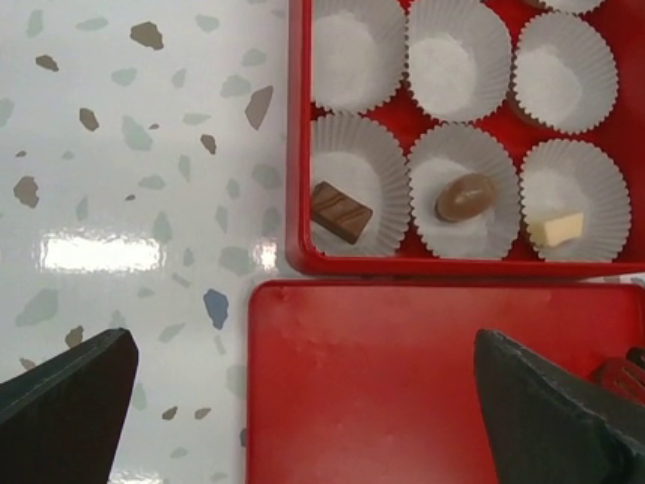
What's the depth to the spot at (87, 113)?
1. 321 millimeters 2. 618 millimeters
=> 1
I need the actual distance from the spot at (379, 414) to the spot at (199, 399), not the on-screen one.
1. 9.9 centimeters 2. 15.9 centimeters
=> 1
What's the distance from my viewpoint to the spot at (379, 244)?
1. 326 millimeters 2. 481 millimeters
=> 1
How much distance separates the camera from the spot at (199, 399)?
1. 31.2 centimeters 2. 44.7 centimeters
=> 1
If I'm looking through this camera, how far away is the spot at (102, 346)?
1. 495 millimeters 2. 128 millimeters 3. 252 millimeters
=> 2
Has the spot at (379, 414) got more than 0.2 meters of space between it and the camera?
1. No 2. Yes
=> 2
